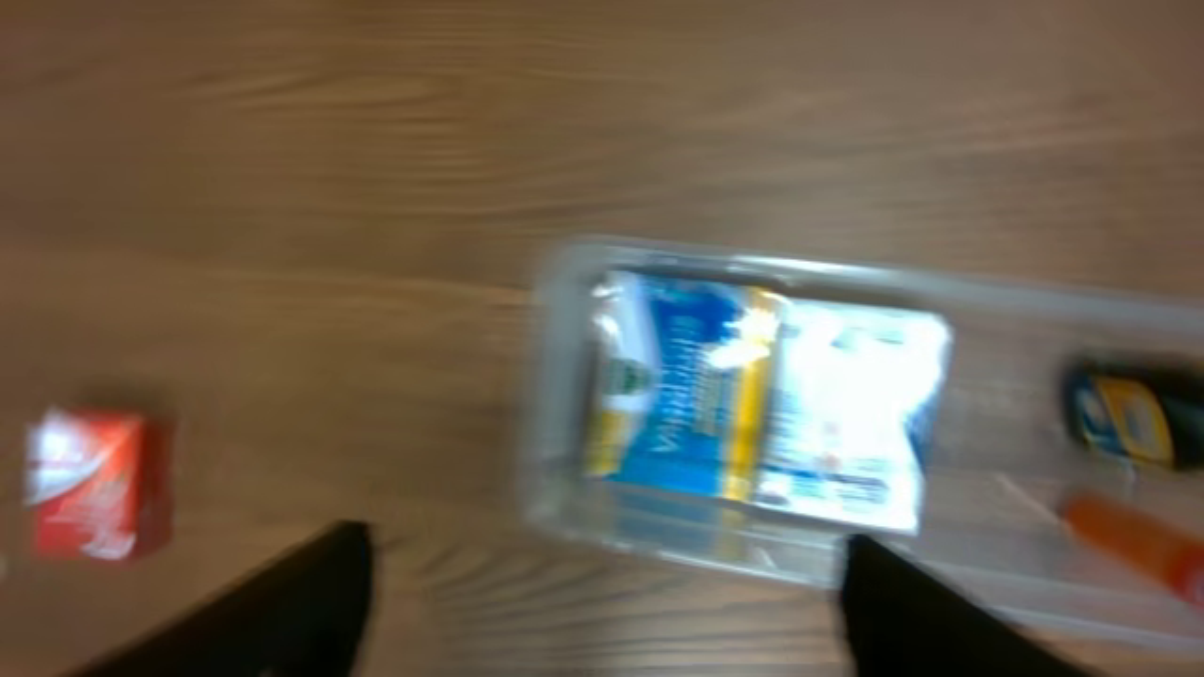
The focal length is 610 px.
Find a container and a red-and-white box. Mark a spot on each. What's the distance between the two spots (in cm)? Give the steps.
Container: pixel (992, 544), depth ~ 33.3 cm
Red-and-white box: pixel (98, 486), depth ~ 37.7 cm
Gap in the image plane ~ 52.9 cm
Depth gap = 37.7 - 33.3 = 4.4 cm
Distance = sqrt(gap in the image plane**2 + depth gap**2) = sqrt(52.9**2 + 4.4**2) = 53.1 cm
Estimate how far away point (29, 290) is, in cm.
41.4
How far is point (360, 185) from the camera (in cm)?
37.8
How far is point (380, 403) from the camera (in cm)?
38.1
